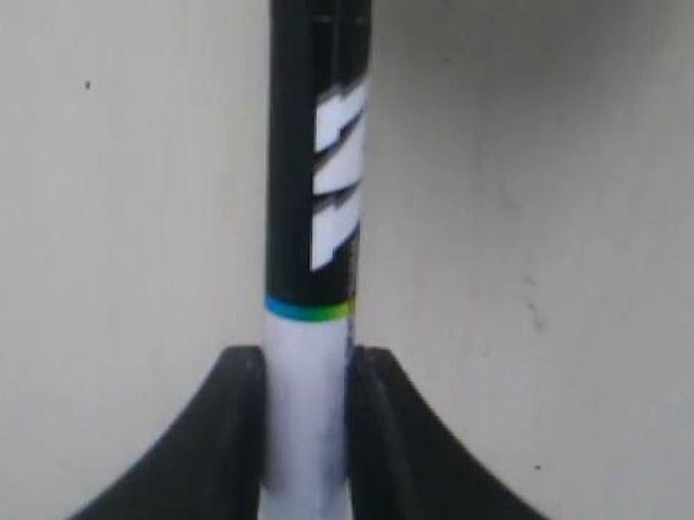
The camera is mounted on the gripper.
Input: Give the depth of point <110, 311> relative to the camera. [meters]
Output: 0.184 m.
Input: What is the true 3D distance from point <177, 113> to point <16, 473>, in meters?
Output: Looks like 0.154 m.
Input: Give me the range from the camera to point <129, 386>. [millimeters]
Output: Its depth is about 196 mm.
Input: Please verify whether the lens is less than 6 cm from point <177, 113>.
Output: no
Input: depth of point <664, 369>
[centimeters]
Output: 14.4 cm or so.
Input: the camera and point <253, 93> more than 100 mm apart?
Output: yes
